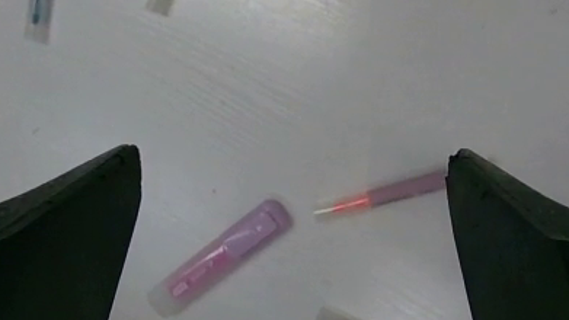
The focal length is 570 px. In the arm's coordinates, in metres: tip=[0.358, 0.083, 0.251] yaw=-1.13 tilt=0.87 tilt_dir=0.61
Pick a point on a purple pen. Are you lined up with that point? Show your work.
Purple pen: at (428, 184)
Going straight down, the gripper lands at: (373, 110)
Gap right in the picture ≈ 0.036 m
Gap up in the picture ≈ -0.046 m
Picture right, in the arm's axes = (cos(yaw), sin(yaw)) = (cos(-1.13), sin(-1.13)) = (0.427, -0.904)
Picture up, in the arm's axes = (-sin(yaw), cos(yaw)) = (0.904, 0.427)
Move = gap right · picture right + gap up · picture up = 0.036 · (0.427, -0.904) + (-0.046) · (0.904, 0.427) = (-0.026, -0.052) m
Goal = tip + move = (0.358, 0.083) + (-0.026, -0.052) = (0.332, 0.031) m
Distance to move = √((-0.026)² + (-0.052)²) = 0.058 m
Lined up (within 0.02 m)? 0.058 ≥ 0.02, so no
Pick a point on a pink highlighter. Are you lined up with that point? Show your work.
Pink highlighter: at (219, 258)
Going straight down, the gripper lands at: (373, 110)
Gap right in the picture ≈ -0.107 m
Gap up in the picture ≈ -0.104 m
Picture right, in the arm's axes = (cos(yaw), sin(yaw)) = (cos(-1.13), sin(-1.13)) = (0.427, -0.904)
Picture up, in the arm's axes = (-sin(yaw), cos(yaw)) = (0.904, 0.427)
Move = gap right · picture right + gap up · picture up = -0.107 · (0.427, -0.904) + (-0.104) · (0.904, 0.427) = (-0.140, 0.052) m
Goal = tip + move = (0.358, 0.083) + (-0.140, 0.052) = (0.218, 0.135) m
Distance to move = √((-0.140)² + 0.052²) = 0.149 m
Lined up (within 0.02 m)? 0.149 ≥ 0.02, so no
